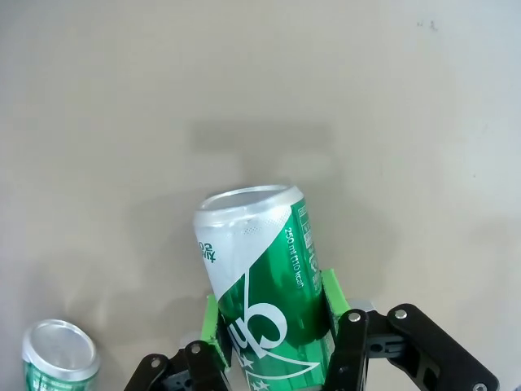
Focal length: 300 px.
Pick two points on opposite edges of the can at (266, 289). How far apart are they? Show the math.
Real size ≈ 4.5 cm
Endpoints: (217, 299), (320, 279)
Apparent size = √((320 − 217)² + (299 − 279)²) = 105 px
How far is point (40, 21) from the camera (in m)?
0.122
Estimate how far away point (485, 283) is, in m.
0.217
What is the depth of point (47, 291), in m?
0.140
